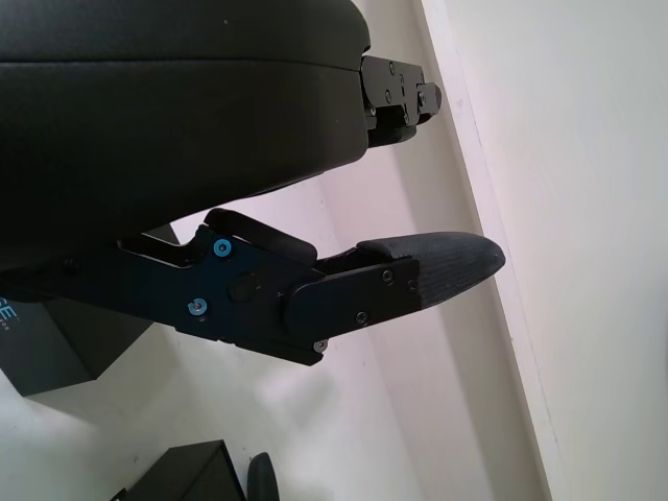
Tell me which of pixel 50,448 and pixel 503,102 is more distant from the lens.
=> pixel 503,102
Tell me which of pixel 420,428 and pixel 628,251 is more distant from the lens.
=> pixel 420,428
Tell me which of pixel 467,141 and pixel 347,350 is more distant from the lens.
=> pixel 347,350
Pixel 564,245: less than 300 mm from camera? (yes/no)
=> no
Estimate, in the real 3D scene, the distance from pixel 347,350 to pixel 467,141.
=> 256 mm
